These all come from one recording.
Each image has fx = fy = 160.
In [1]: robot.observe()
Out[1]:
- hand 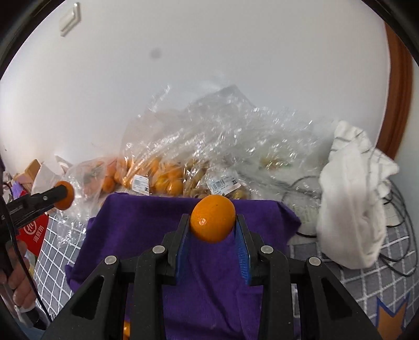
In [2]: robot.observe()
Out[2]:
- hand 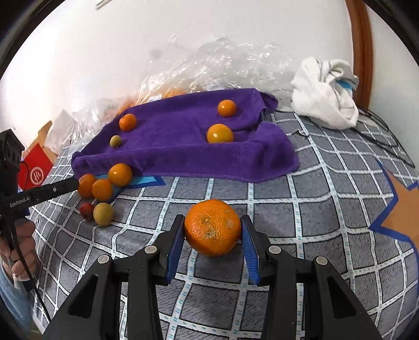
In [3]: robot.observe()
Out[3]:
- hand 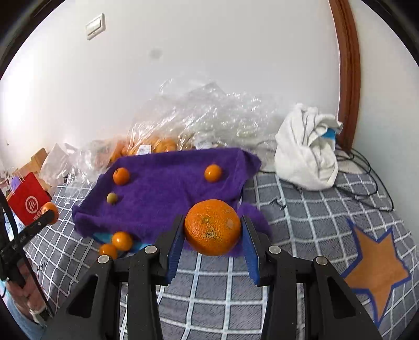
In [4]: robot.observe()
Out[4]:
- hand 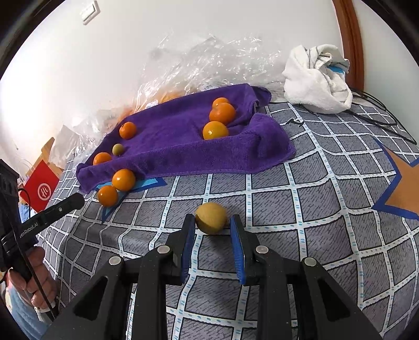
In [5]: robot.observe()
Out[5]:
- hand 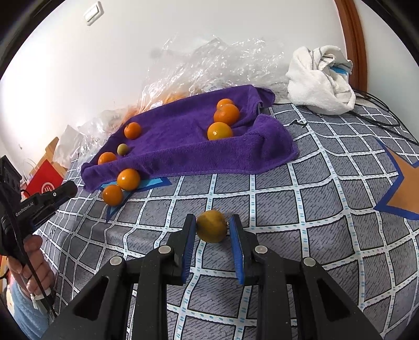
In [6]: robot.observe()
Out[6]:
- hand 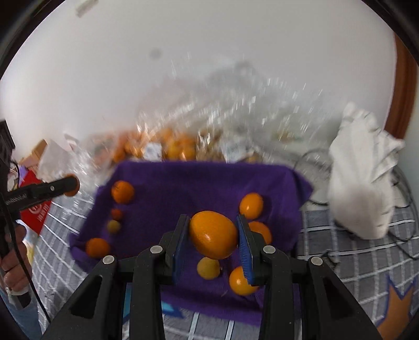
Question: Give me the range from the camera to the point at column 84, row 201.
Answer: The point at column 84, row 201 sits 11.4in from the camera.

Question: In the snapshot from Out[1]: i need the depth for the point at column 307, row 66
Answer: The point at column 307, row 66 appears at a camera distance of 8.5in.

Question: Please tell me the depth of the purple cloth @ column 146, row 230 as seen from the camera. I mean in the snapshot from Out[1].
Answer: The camera sees the purple cloth @ column 146, row 230 at a depth of 10.2in.

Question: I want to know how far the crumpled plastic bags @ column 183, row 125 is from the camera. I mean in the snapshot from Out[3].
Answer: The distance between the lens and the crumpled plastic bags @ column 183, row 125 is 17.2in.

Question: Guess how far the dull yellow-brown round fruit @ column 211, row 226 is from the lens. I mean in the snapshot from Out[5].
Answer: The scene depth at the dull yellow-brown round fruit @ column 211, row 226 is 4.5in.

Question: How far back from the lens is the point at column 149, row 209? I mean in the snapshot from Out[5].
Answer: Judging by eye, the point at column 149, row 209 is 6.9in from the camera.

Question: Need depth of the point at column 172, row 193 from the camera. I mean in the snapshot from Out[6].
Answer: The distance between the lens and the point at column 172, row 193 is 10.5in.

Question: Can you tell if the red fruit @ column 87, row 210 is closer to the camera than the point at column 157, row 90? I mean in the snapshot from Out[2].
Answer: yep

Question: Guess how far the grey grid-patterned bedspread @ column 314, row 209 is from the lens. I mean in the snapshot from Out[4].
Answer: Looking through the camera, the grey grid-patterned bedspread @ column 314, row 209 is about 4.5in away.

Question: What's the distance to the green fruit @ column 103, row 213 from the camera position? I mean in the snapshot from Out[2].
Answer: Relative to the camera, the green fruit @ column 103, row 213 sits at a depth of 5.8in.

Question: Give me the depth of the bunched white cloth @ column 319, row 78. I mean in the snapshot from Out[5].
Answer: The camera is separated from the bunched white cloth @ column 319, row 78 by 6.8in.

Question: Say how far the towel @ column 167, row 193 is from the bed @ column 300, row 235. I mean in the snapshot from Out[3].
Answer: Measured point to point, the towel @ column 167, row 193 and the bed @ column 300, row 235 are 9.7in apart.

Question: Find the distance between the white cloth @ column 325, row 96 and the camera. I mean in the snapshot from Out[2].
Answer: Measured from the camera, the white cloth @ column 325, row 96 is 7.0in away.

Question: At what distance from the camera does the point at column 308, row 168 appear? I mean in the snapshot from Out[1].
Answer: In camera coordinates, the point at column 308, row 168 has a depth of 10.7in.

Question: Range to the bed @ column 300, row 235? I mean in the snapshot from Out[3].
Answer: The bed @ column 300, row 235 lies at roughly 7.6in from the camera.

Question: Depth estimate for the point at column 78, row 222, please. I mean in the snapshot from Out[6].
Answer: The point at column 78, row 222 has a depth from the camera of 10.0in.

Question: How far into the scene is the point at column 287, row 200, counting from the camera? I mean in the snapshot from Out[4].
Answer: Seen from the camera, the point at column 287, row 200 lies at a depth of 5.1in.

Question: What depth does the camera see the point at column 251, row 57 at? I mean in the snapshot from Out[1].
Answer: The image puts the point at column 251, row 57 at a depth of 9.1in.

